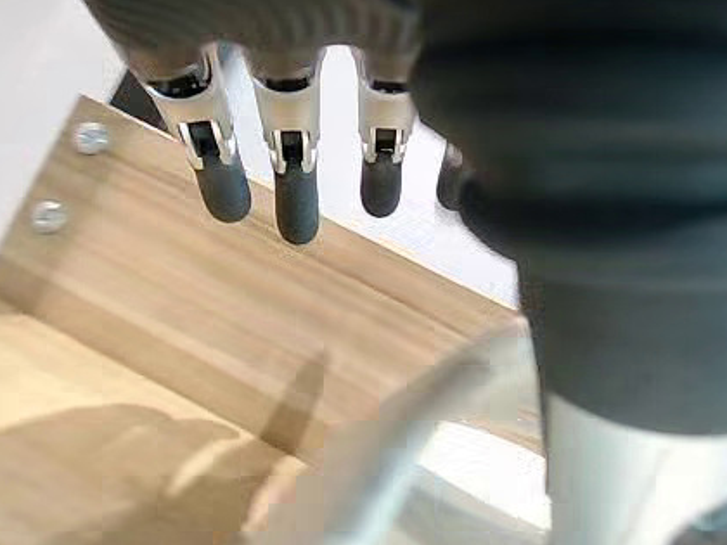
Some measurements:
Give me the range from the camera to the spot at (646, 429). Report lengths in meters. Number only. 0.059
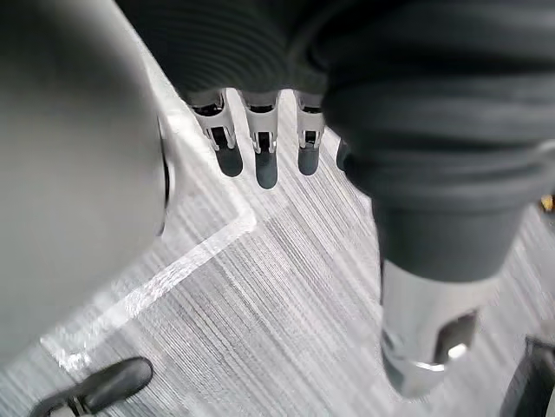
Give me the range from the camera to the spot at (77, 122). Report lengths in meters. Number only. 0.143
